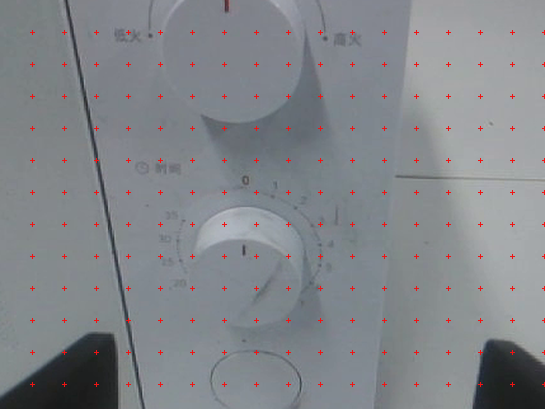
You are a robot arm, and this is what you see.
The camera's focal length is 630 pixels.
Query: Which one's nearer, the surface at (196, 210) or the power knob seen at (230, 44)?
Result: Going with the power knob seen at (230, 44).
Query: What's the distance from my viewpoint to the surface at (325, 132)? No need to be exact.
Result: 7 in.
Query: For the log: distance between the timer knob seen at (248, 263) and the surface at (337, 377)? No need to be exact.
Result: Roughly 3 in in a straight line.
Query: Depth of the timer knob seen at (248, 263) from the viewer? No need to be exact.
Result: It's about 8 in away.
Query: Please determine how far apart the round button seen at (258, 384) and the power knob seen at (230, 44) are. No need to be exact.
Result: Just about 5 in.
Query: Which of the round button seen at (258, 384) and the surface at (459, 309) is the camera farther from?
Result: Probably the surface at (459, 309).
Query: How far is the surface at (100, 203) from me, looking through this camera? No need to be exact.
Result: About 8 in from the camera.
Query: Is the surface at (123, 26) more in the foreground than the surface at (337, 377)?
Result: Yes
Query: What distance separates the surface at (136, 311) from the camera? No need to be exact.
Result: Depth: 9 in.
